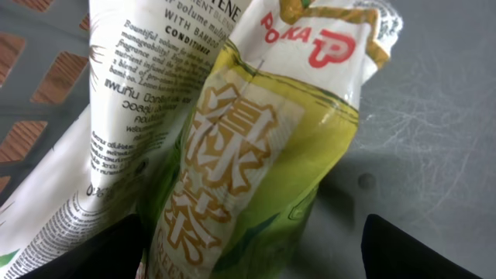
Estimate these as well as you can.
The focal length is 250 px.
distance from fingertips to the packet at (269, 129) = 5.3 centimeters
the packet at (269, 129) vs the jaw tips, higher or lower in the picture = higher
